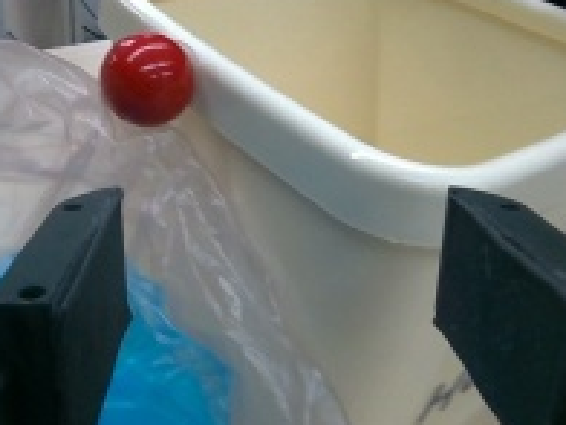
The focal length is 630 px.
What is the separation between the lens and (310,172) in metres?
0.151

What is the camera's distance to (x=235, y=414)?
0.524 ft

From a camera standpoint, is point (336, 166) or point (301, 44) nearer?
point (336, 166)

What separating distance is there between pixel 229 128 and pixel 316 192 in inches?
1.27

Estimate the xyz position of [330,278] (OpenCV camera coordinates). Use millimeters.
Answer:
(12, 17, 168)

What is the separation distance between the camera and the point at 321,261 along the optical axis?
0.548 ft

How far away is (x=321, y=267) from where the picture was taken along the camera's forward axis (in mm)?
168

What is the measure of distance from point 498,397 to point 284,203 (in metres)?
0.090

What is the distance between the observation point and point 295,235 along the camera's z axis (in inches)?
6.65

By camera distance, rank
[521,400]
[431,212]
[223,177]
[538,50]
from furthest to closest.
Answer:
[538,50] → [223,177] → [431,212] → [521,400]

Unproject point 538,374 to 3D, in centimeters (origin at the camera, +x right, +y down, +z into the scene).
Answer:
(3.0, 1.9, 7.7)

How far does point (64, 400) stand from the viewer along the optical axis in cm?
7.2

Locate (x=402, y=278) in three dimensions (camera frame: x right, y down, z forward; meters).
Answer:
(0.030, 0.017, 0.162)

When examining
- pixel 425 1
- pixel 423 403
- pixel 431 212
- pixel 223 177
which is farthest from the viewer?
pixel 425 1

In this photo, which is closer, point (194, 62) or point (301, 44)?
point (194, 62)

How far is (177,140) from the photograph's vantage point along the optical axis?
0.180 metres

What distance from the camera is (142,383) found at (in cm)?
15.0

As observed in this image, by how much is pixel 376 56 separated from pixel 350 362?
0.166 meters

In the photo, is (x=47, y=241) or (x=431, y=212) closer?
(x=47, y=241)

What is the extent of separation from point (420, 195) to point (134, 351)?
7.9 cm

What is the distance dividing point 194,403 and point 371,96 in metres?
0.196

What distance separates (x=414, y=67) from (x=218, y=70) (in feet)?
0.494

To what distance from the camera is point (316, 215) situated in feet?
0.528
